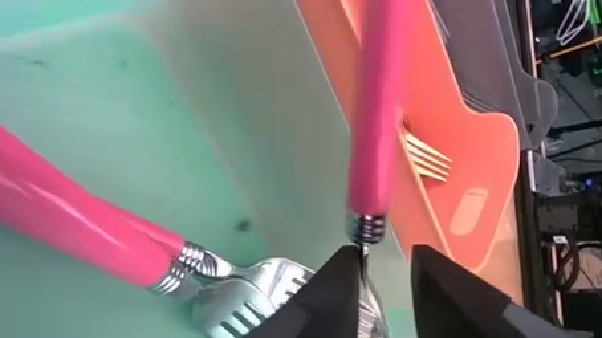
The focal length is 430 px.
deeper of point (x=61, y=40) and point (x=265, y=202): Point (x=265, y=202)
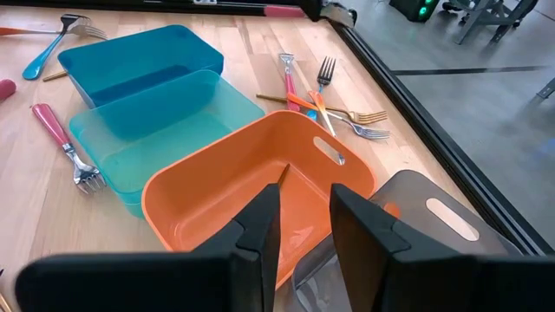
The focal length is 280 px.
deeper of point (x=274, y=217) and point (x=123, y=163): Point (x=123, y=163)
